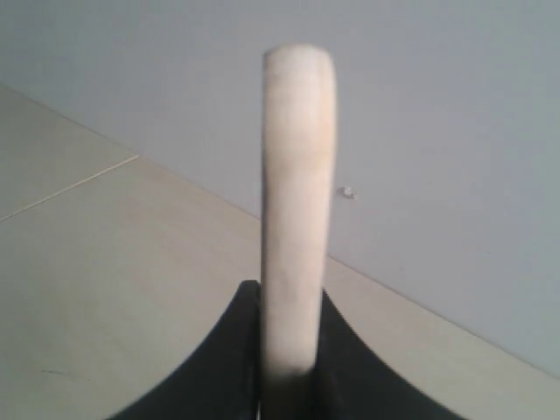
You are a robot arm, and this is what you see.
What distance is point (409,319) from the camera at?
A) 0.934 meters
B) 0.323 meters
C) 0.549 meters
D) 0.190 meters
C) 0.549 meters
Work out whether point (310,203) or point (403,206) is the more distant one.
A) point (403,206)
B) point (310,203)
A) point (403,206)
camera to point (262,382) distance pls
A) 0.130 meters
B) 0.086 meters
B) 0.086 meters
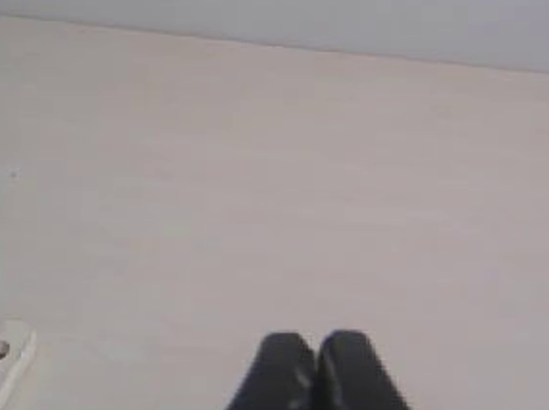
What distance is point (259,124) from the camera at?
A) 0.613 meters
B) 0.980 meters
A) 0.613 meters
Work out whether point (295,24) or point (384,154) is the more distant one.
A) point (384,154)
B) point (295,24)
B) point (295,24)
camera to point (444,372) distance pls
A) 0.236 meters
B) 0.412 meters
B) 0.412 meters
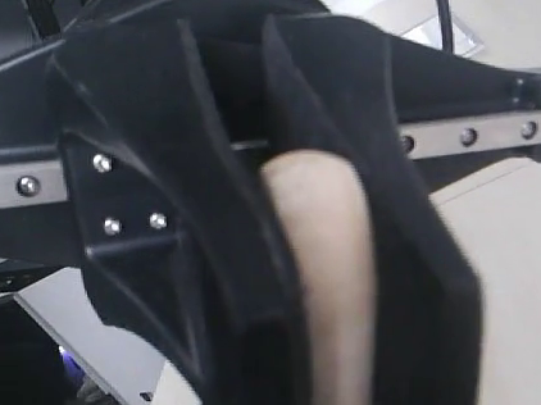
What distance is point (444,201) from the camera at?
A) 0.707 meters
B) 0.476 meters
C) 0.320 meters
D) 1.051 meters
A) 0.707 meters
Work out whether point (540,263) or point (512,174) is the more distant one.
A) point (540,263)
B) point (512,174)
B) point (512,174)
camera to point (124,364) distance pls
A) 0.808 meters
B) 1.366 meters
B) 1.366 meters
